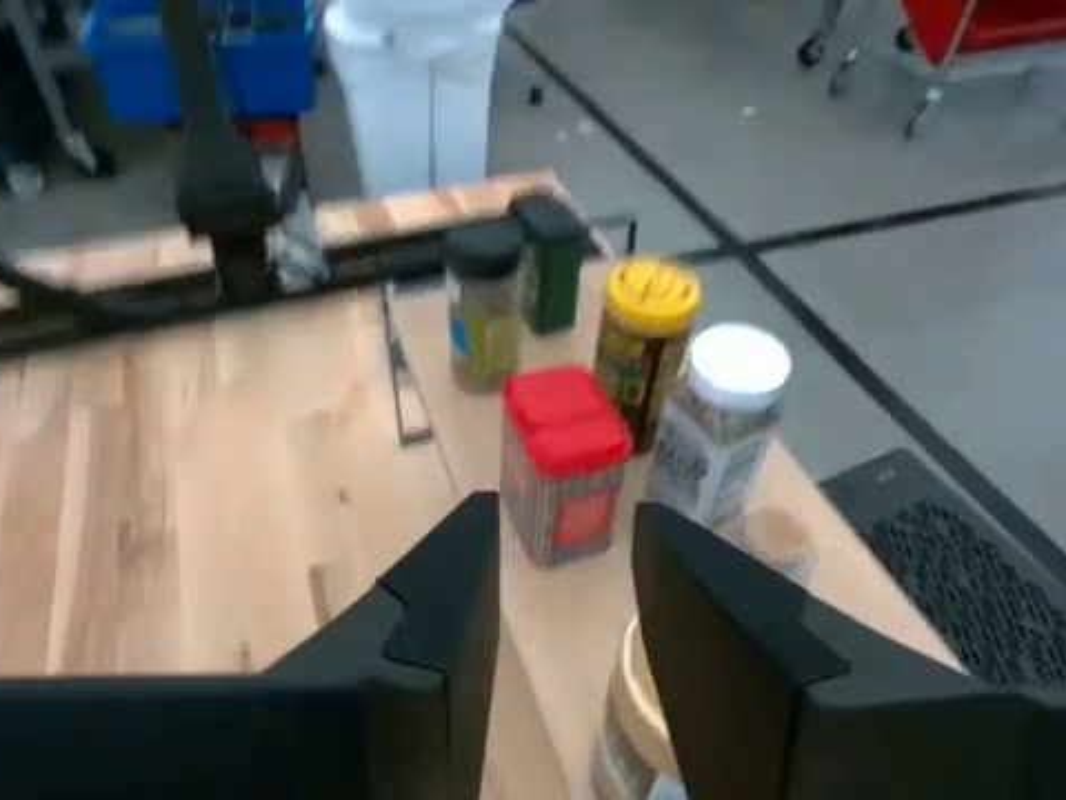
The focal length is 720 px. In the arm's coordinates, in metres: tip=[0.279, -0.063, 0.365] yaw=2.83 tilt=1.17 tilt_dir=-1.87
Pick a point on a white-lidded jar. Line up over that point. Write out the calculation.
White-lidded jar: at (725, 401)
Where the gripper would land: below the picture
Error right in the picture ≈ 0.086 m
Error up in the picture ≈ 0.171 m
Picture right, in the arm's axes = (cos(yaw), sin(yaw)) = (cos(2.83), sin(2.83)) = (-0.952, 0.307)
Picture up, in the arm's axes = (-sin(yaw), cos(yaw)) = (-0.307, -0.952)
Move = error right · picture right + error up · picture up = 0.086 · (-0.952, 0.307) + 0.171 · (-0.307, -0.952) = (-0.134, -0.136) m
Target = tip + move = (0.279, -0.063) + (-0.134, -0.136) = (0.145, -0.199) m
Length of the move = √((-0.134)² + (-0.136)²) = 0.191 m
Already lined up (within 0.02 m)? 0.191 ≥ 0.02, so no
